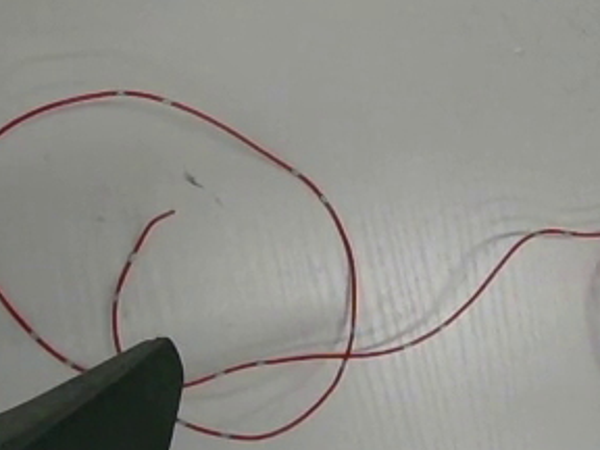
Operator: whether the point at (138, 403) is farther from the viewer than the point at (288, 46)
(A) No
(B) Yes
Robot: A
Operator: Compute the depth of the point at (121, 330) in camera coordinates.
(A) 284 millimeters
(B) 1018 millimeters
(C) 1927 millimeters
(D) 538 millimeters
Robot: A
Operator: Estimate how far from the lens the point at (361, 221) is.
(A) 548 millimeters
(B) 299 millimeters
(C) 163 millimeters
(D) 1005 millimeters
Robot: B
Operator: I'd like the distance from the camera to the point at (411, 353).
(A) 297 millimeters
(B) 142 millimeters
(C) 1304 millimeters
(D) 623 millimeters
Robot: A
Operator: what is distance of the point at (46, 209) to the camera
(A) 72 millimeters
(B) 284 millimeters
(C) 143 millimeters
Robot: B
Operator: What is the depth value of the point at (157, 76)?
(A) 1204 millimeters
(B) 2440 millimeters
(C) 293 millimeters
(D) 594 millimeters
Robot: C
